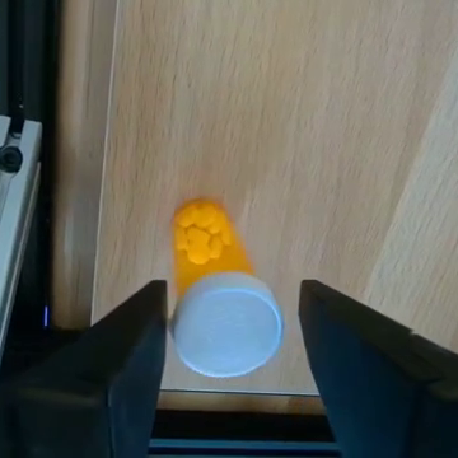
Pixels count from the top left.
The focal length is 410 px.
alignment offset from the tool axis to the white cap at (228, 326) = left 0.4 cm and down 0.1 cm
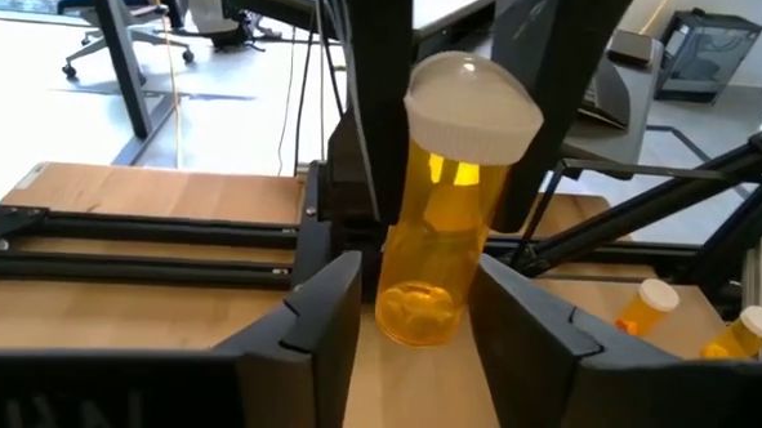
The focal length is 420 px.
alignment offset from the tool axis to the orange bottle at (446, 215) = right 0.5 cm and up 2.0 cm
